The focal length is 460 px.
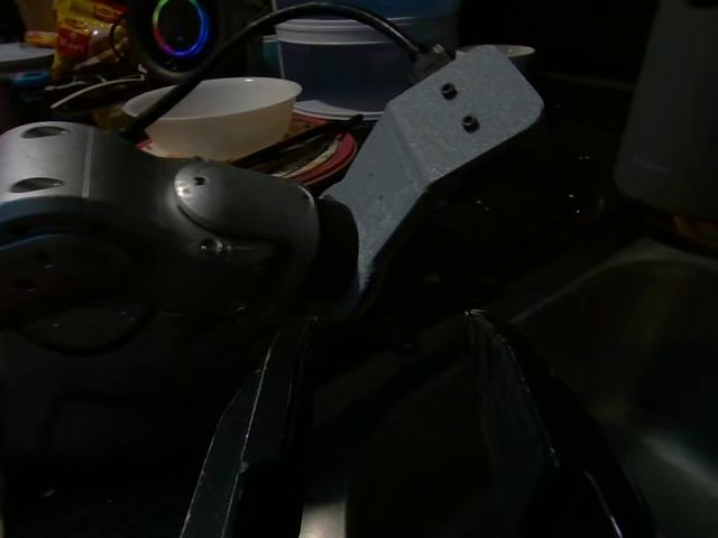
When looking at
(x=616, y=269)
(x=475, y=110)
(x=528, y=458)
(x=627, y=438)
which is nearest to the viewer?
(x=528, y=458)

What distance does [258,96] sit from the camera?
1.517 feet

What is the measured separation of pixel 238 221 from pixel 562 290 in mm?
245

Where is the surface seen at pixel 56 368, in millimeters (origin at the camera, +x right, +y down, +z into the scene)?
(-146, 53, 216)

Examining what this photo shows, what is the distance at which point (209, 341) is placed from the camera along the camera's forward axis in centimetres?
23.2

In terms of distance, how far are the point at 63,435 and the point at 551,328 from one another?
29.8 cm

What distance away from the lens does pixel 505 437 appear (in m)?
0.080

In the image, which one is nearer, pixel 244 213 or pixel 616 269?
pixel 244 213

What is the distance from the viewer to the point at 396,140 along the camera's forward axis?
0.184m

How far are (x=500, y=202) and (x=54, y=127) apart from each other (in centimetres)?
31.1

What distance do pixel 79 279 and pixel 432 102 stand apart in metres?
0.146

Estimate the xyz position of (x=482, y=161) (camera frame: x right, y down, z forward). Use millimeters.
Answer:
(45, -36, 164)

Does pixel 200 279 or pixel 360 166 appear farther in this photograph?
pixel 360 166

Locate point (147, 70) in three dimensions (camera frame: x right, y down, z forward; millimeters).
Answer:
(-287, -257, 608)

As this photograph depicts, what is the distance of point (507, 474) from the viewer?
76 mm

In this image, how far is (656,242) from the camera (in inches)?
14.43

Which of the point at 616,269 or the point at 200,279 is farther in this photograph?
the point at 616,269

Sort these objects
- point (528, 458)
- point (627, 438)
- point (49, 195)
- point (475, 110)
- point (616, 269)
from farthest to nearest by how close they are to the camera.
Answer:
1. point (627, 438)
2. point (616, 269)
3. point (475, 110)
4. point (49, 195)
5. point (528, 458)

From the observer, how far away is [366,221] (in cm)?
20.0

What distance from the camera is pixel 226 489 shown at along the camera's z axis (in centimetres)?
6.3

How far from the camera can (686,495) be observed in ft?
1.243

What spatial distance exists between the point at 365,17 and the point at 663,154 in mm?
247

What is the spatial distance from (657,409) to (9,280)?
473 mm
